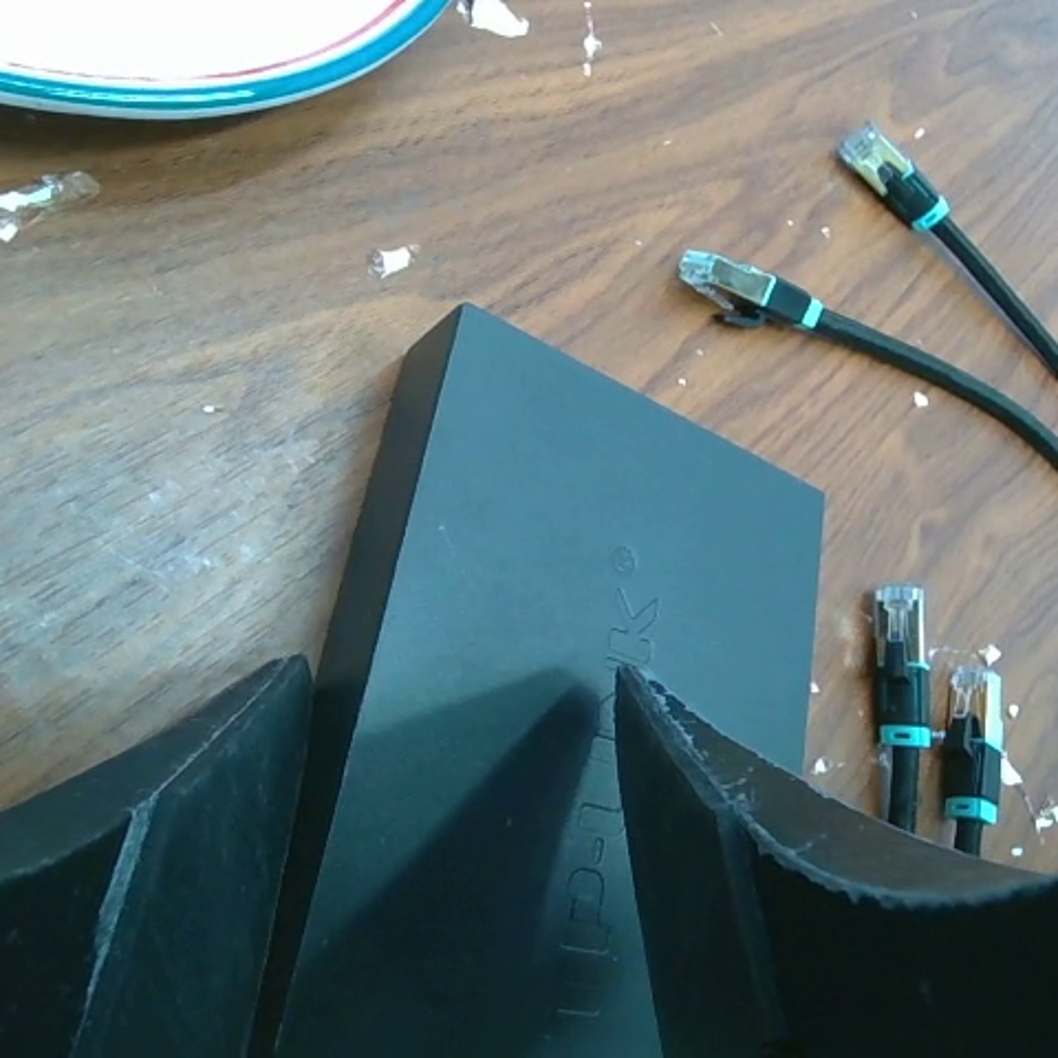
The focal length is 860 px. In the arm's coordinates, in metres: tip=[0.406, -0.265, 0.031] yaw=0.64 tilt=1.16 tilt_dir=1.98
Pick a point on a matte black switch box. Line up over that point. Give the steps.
Matte black switch box: at (560, 530)
Spot straight below the gripper: (460, 677)
Gap right in the picture ≈ 0.016 m
Gap up in the picture ≈ 0.027 m
Picture right, in the arm's axes = (cos(yaw), sin(yaw)) = (cos(0.64), sin(0.64)) = (0.802, 0.597)
Picture up, in the arm's axes = (-sin(yaw), cos(yaw)) = (-0.597, 0.802)
Move = gap right × picture right + gap up × picture up = 0.016 × (0.802, 0.597) + 0.027 × (-0.597, 0.802) = (-0.003, 0.031) m
Goal = tip + move = (0.406, -0.265) + (-0.003, 0.031) = (0.403, -0.234) m
Distance to move = √((-0.003)² + 0.031²) = 0.031 m
Lined up before moving (within 0.02 m)? 0.031 ≥ 0.02, so no
